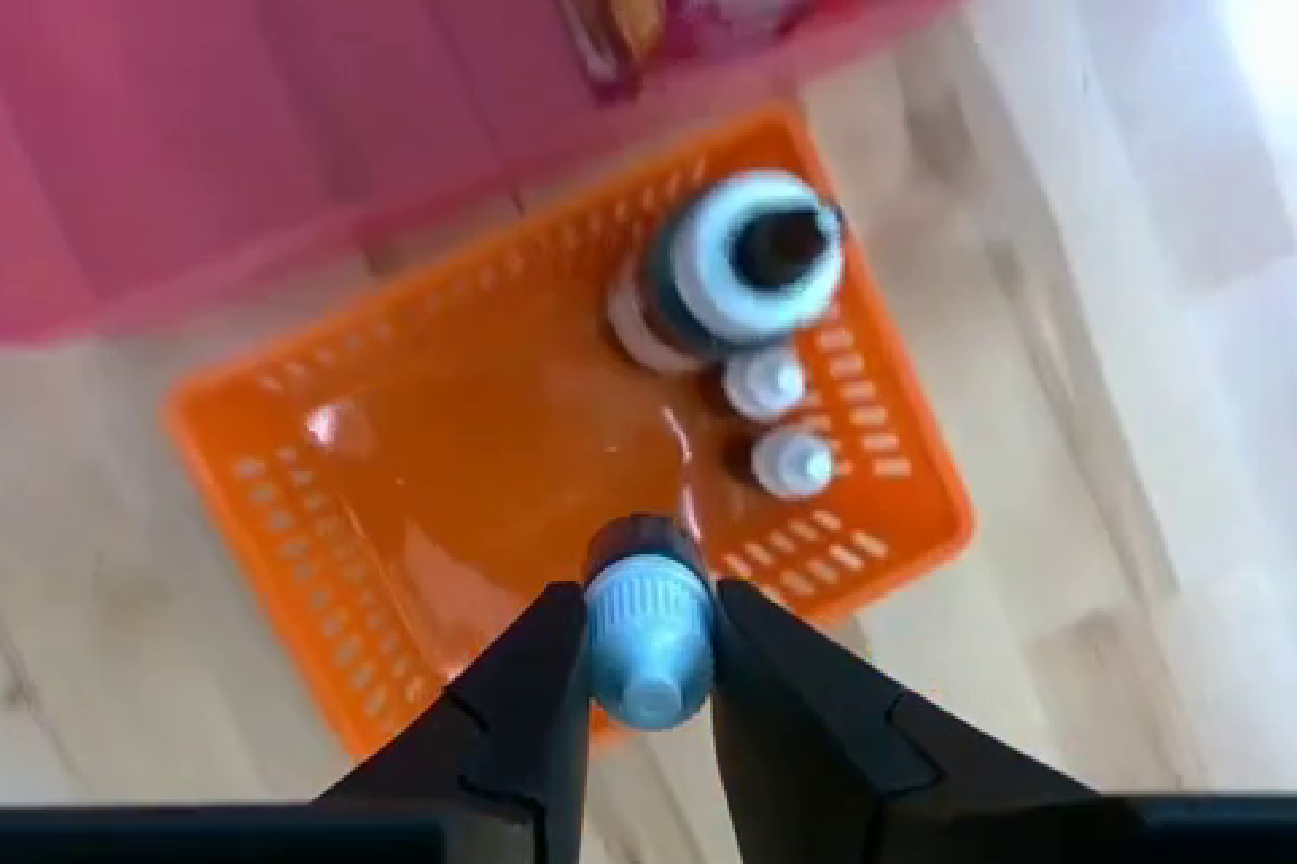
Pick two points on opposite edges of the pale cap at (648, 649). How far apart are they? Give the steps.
True size ≈ 2.0 cm
Endpoints: (648, 555), (648, 728)
Size in the image = 728 - 555 = 173 px
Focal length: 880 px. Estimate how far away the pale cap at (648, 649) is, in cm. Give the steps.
Distance from the camera = focal length · true size / size in the image = 880 · 2.0 / 173 = 10.2 cm
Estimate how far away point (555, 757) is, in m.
0.069
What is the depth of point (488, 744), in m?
0.067
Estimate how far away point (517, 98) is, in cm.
24.0
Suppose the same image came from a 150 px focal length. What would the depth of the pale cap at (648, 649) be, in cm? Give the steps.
Distance from the camera = focal length · true size / size in the image = 150 · 2.0 / 173 = 1.7 cm
